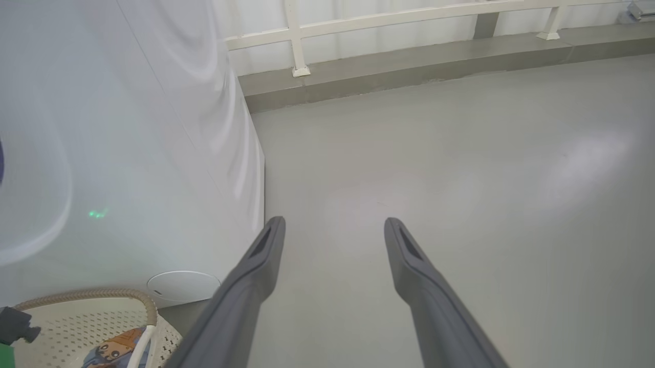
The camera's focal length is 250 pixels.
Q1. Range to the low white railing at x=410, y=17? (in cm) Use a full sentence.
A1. Measured from the camera, the low white railing at x=410, y=17 is 100.5 centimeters away.

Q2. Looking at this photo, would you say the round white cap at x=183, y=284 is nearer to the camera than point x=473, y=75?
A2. Yes.

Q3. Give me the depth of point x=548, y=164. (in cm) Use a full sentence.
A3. The camera sees point x=548, y=164 at a depth of 65.8 centimeters.

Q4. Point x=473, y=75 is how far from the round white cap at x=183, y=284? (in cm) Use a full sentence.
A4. The distance from the round white cap at x=183, y=284 to point x=473, y=75 is 128.6 centimeters.

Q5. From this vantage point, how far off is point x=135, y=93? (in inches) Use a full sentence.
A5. From where the picture was taken, point x=135, y=93 is about 8.3 inches away.

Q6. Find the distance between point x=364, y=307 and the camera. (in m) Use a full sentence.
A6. The distance between the lens and point x=364, y=307 is 0.458 meters.

